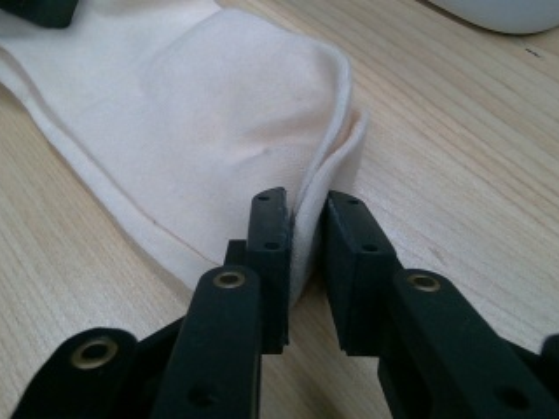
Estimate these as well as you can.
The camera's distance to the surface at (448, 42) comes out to 15 cm.
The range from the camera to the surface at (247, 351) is 5 cm.
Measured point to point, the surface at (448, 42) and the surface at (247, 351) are 15 cm apart.
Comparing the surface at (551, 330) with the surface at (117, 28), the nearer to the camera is the surface at (551, 330).
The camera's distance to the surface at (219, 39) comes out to 13 cm.
